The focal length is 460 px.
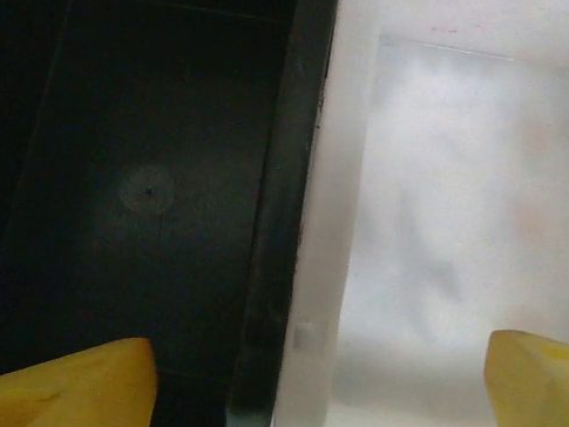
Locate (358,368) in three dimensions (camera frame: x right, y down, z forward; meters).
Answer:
(0.028, 0.057, 0.171)

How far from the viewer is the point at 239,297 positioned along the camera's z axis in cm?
17.4

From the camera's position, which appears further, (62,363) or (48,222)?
(48,222)

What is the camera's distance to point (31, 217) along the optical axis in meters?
0.18

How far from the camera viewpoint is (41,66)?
0.18 meters

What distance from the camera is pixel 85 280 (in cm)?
17.7

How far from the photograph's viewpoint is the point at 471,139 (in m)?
0.18

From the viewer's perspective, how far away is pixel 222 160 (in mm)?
180

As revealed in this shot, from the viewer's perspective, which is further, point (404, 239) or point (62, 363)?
point (404, 239)

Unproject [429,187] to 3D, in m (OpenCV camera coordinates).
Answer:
(0.058, -0.011, 0.178)

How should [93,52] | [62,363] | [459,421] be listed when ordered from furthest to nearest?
1. [93,52]
2. [459,421]
3. [62,363]

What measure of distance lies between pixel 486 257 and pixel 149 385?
13.3 cm

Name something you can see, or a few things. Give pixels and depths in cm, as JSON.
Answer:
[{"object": "black bin", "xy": [143, 190], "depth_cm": 18.0}, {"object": "white bin", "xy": [472, 190], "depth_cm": 17.7}]

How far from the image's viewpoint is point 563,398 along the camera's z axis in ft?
0.21

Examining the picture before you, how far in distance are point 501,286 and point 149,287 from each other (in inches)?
5.28

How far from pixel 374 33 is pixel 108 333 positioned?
0.14 metres

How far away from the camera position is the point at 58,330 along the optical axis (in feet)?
0.57

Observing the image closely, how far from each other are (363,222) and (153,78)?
0.10 meters
